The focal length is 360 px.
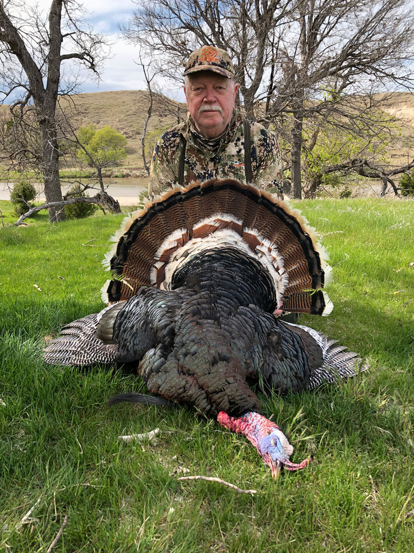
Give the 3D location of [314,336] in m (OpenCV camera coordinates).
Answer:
(0.89, 0.50, 2.94)

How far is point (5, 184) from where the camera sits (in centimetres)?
1275

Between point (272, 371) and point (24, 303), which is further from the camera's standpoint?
point (24, 303)

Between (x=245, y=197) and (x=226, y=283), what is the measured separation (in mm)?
848

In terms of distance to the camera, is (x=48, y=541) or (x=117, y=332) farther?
(x=117, y=332)

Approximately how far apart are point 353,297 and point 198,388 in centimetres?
292

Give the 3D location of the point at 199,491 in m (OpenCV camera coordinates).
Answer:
(-0.04, 1.02, 1.70)

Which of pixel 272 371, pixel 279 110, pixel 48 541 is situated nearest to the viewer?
pixel 48 541

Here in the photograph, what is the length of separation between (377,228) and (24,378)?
6.19m

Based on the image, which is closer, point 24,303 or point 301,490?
point 301,490

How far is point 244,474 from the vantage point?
1.79 metres

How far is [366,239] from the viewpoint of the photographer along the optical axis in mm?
6113

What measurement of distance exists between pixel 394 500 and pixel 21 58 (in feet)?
50.3

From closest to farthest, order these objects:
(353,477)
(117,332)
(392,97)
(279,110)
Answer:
(353,477) → (117,332) → (279,110) → (392,97)

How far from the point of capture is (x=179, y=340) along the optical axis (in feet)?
7.10

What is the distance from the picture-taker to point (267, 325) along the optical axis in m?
2.41

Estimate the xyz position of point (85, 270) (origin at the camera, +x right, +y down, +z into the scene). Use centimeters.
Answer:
(-185, -9, 544)

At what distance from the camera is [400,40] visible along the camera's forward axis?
14078 mm

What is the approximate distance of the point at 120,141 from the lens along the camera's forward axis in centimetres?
5306

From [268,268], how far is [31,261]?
14.7 ft

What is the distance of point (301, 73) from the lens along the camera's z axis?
12.9 m

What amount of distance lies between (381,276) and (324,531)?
3852 mm

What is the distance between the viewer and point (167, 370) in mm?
2121
